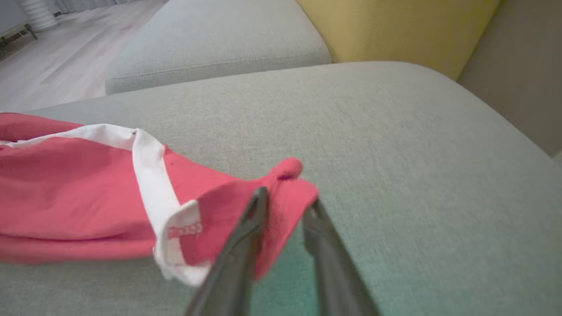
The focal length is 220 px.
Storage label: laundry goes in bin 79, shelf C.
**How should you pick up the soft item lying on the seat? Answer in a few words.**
Pinch a raised fold gently.

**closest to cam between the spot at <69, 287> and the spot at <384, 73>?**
the spot at <69, 287>

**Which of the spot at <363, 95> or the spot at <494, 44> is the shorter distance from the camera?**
the spot at <363, 95>

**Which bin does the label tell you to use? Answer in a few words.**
Bin 79

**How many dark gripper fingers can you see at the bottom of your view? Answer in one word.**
Two

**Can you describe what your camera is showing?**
A piece of red fabric with white trim lies on a grey-green upholstered seat in front of the gripper, with another grey seat and a yellow upholstered surface behind.

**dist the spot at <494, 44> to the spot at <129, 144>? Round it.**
about 72 centimeters

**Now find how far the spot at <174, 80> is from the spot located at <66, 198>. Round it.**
about 42 centimeters

